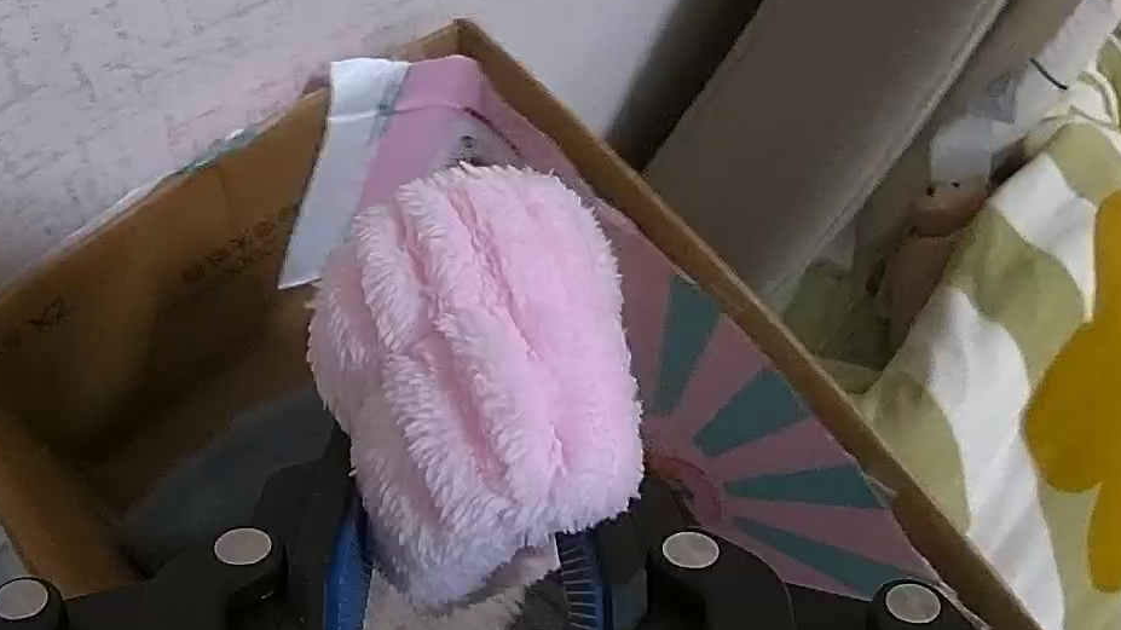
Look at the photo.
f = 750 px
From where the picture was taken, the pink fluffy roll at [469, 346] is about 9cm away.
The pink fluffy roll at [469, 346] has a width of 4cm.
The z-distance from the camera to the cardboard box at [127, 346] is 22cm.
